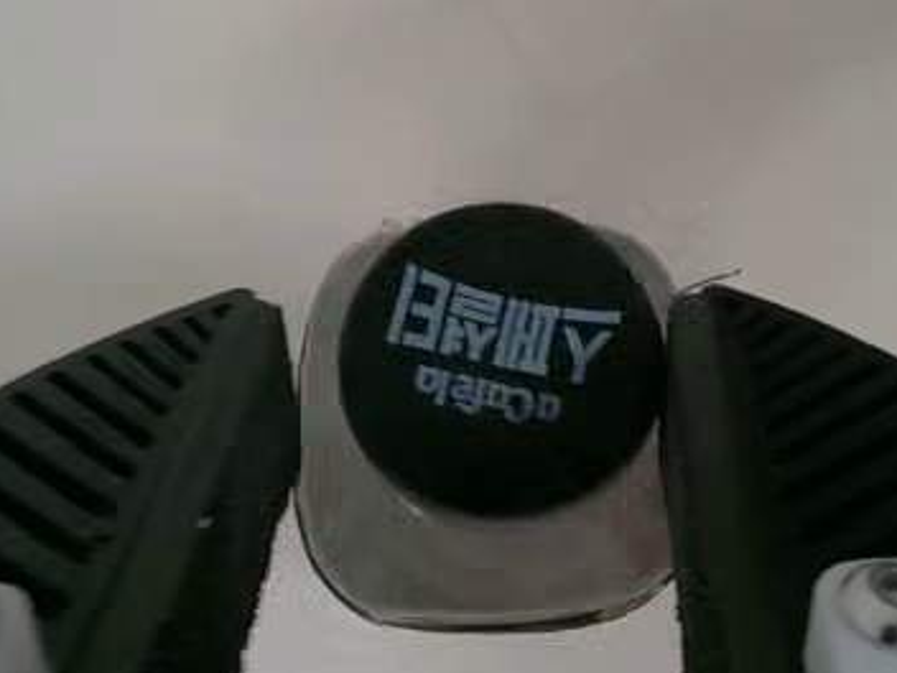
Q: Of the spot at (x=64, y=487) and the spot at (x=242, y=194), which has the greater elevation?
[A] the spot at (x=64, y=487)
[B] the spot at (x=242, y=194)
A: A
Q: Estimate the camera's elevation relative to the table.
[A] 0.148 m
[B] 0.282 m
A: B
